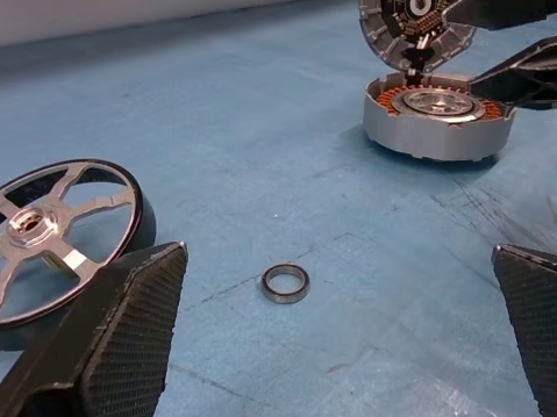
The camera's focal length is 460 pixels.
the motor housing seen at (x=436, y=121) depth estimate	26.0 centimetres.
the motor housing seen at (x=436, y=121) longest dimension	8.8 centimetres.
